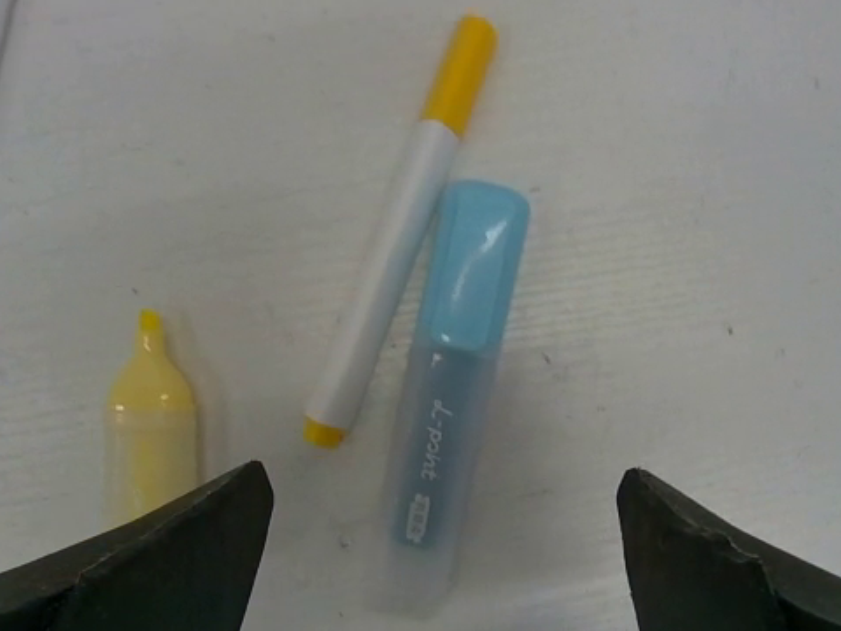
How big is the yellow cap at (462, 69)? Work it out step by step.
Actual size ≈ 3.0 cm
Edges: (443, 122), (483, 17)
Apparent size = √((483 − 443)² + (122 − 17)²) = 112 px
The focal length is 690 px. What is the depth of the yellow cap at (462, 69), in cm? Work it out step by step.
Depth = focal length × actual size ÷ apparent size = 690 × 3.0 ÷ 112 = 18.5 cm
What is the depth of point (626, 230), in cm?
19.4
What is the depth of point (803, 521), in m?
0.201
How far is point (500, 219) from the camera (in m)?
0.178
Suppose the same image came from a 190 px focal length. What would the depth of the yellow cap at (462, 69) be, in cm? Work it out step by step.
Depth = focal length × actual size ÷ apparent size = 190 × 3.0 ÷ 112 = 5.1 cm
